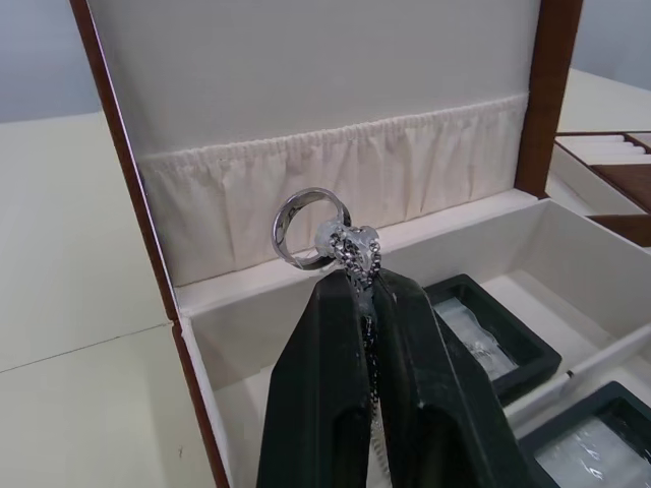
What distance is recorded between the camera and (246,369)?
18.8 cm

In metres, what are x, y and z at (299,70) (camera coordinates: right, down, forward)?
(-0.011, -0.074, 0.173)

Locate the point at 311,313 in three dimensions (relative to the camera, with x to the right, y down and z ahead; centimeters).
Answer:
(-0.3, 1.4, 7.7)

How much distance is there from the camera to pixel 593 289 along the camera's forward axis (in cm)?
22.0

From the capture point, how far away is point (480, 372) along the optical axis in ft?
0.214

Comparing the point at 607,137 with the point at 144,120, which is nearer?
the point at 144,120

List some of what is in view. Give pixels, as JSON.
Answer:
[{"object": "silver ring", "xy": [310, 229]}]

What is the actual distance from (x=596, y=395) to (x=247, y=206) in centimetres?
17.5

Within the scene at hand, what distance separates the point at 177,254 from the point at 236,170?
0.045 metres

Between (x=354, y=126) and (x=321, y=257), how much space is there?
0.108 meters

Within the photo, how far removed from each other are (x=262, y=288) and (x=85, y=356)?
0.374ft

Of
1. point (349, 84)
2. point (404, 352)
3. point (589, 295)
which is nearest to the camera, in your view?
point (404, 352)

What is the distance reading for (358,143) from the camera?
7.61 inches

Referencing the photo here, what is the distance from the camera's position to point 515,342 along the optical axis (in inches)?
7.85

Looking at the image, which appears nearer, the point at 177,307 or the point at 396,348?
the point at 396,348

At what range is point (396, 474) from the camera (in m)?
0.068

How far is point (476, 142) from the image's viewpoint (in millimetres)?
226

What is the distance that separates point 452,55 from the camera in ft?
0.661
